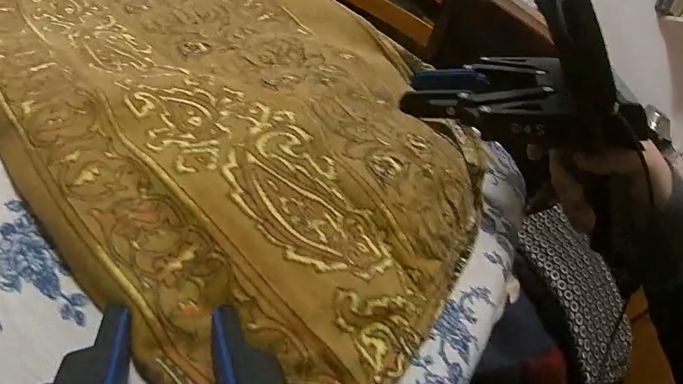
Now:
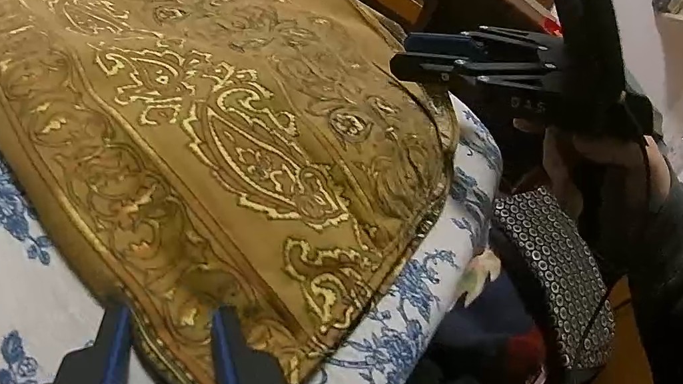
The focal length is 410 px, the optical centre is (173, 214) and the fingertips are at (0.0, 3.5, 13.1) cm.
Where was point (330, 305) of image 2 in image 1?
[381, 355]
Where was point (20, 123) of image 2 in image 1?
[48, 172]
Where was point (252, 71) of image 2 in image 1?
[289, 113]
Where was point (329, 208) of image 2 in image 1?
[373, 255]
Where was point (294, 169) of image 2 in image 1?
[336, 217]
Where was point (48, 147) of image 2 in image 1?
[82, 200]
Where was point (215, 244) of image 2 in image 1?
[262, 301]
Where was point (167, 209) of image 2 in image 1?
[212, 266]
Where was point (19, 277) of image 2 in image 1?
[53, 339]
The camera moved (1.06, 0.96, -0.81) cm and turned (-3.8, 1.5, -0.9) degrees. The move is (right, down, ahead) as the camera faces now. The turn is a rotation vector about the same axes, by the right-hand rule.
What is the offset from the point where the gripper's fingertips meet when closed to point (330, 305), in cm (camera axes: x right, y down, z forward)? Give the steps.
Match in image 1: (381, 355)
Lens distortion: too large to triangulate
Estimated depth ≈ 13.7 cm
Right of the camera ≈ 5.6 cm
Down from the camera ≈ 3.3 cm
From the fingertips = (right, down, depth) − fingertips = (5.6, 3.3, 13.7) − (0.0, 3.5, 13.1) = (5.6, -0.2, 0.6) cm
Between the fingers? no
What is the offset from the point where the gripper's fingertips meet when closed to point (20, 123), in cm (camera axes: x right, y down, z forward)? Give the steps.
Match in image 1: (48, 172)
Lens distortion: too large to triangulate
Estimated depth ≈ 16.3 cm
Right of the camera ≈ -6.5 cm
Down from the camera ≈ -3.8 cm
From the fingertips = (right, down, depth) − fingertips = (-6.5, -3.8, 16.3) − (0.0, 3.5, 13.1) = (-6.5, -7.3, 3.2) cm
Between the fingers? no
